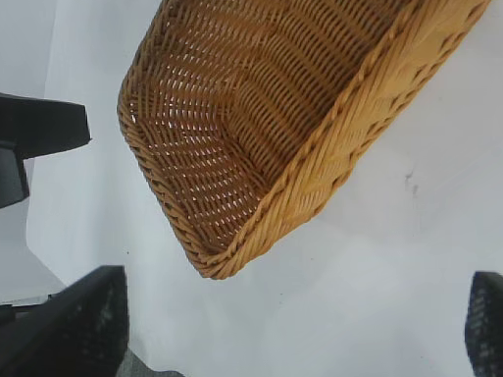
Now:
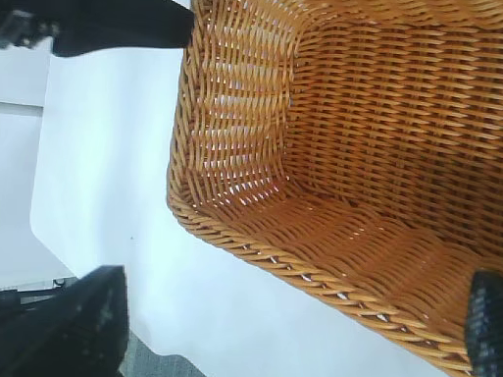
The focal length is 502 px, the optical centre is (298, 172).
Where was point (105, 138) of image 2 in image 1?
[101, 153]
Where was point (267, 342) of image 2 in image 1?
[263, 356]
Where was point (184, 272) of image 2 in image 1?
[180, 286]
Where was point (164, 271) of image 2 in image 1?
[159, 285]
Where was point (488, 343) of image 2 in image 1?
on the gripper
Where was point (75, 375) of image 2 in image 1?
on the gripper
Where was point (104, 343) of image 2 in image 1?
on the gripper
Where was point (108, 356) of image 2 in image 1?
on the gripper
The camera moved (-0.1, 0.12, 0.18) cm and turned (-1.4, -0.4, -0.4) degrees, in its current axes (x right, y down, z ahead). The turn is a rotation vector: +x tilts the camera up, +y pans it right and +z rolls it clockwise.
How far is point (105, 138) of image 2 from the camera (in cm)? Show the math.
Same point in image 1: (101, 153)
Lens distortion: small
Corrected for the turn = (101, 153) rotated by (1.4, 0.4, 0.4) degrees = (105, 139)
Disparity in y = 139 - 138 = 1 px, too small to triangulate
Estimated depth ~ 55.8 cm
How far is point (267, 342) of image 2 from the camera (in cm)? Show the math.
Same point in image 1: (263, 356)
Lens distortion: small
Corrected for the turn = (263, 356) rotated by (1.4, 0.4, 0.4) degrees = (266, 342)
Disparity in x = 266 - 267 = -1 px, too small to triangulate
Estimated depth ~ 38.5 cm
